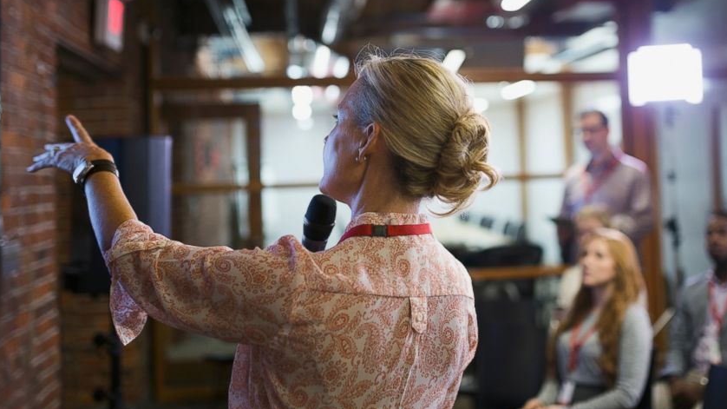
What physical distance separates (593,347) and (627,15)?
3.29 m

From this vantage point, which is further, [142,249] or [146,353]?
[146,353]

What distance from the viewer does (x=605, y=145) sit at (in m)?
4.56

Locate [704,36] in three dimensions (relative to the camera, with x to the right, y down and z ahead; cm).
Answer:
(264, -129, 618)

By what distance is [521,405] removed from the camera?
333cm

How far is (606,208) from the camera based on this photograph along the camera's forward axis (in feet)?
14.9

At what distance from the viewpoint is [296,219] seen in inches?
206

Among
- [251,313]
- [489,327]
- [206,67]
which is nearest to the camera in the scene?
[251,313]

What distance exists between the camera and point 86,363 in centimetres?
469

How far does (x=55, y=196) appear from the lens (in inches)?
126

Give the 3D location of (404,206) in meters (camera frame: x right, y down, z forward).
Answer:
(0.06, 0.00, 1.25)

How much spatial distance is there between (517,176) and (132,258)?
4.46m

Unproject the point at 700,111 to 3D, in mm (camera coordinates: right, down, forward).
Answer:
(2682, -739, 6355)

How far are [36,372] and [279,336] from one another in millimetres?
2147

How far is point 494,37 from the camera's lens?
557 cm

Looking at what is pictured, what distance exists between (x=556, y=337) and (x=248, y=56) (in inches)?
240

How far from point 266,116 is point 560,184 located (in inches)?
79.5

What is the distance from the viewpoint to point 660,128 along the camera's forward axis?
5775mm

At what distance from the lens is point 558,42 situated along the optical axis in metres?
5.90

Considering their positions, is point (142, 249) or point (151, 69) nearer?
point (142, 249)

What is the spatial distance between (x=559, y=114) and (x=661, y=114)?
1.05 meters

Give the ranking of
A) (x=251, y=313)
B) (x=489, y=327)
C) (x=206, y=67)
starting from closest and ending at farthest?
(x=251, y=313), (x=489, y=327), (x=206, y=67)

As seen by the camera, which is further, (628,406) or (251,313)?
(628,406)
